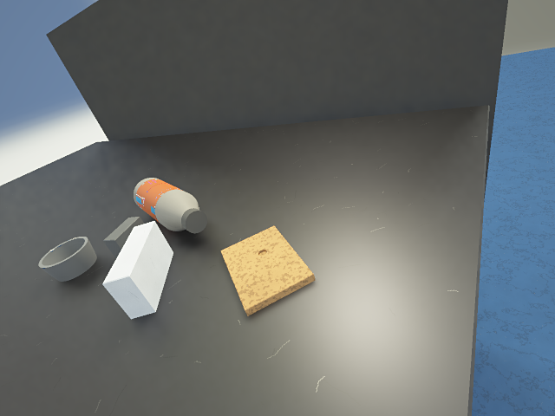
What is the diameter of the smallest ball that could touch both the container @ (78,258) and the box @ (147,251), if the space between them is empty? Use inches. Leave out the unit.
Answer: 3.9
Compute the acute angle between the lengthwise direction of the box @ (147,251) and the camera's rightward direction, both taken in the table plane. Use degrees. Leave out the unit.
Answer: 83
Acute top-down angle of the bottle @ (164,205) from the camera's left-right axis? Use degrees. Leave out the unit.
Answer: 48
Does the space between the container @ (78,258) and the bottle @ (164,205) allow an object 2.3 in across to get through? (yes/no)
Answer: yes
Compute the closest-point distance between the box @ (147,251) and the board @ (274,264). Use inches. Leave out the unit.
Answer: 2.7
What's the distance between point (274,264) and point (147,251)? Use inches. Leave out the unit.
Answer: 5.4
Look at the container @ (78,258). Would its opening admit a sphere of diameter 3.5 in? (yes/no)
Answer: no
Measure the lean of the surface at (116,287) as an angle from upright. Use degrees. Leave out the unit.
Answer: 0
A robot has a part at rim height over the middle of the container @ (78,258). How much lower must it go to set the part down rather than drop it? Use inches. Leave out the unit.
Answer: 1.0
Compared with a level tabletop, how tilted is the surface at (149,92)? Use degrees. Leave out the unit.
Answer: 90
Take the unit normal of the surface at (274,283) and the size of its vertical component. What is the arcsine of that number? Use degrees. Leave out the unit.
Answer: 90
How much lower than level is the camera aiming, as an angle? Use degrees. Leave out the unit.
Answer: 30
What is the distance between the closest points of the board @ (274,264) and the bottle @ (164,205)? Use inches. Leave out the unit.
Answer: 2.1
